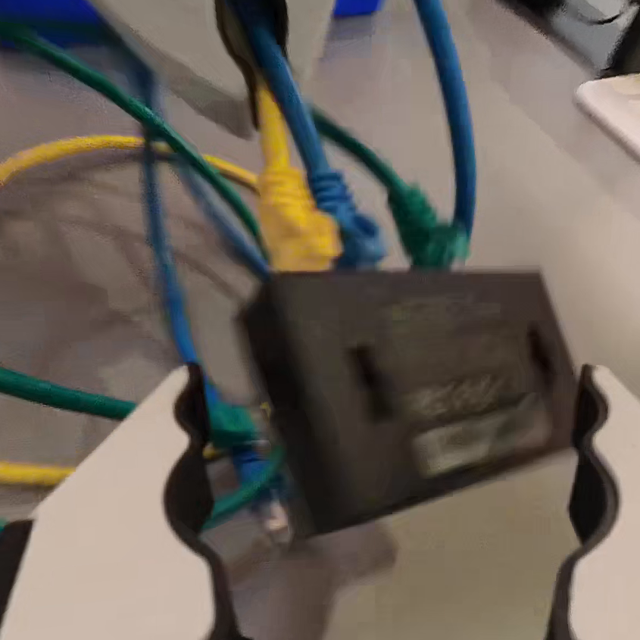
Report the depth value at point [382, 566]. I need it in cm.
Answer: About 20.7 cm from the camera.
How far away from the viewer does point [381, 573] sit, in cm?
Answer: It's 20.5 cm away.
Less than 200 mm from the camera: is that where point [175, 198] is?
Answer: no
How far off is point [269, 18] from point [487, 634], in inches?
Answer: Roughly 7.7 in in a straight line.
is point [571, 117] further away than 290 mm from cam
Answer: yes
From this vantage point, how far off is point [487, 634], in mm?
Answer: It's 194 mm away.
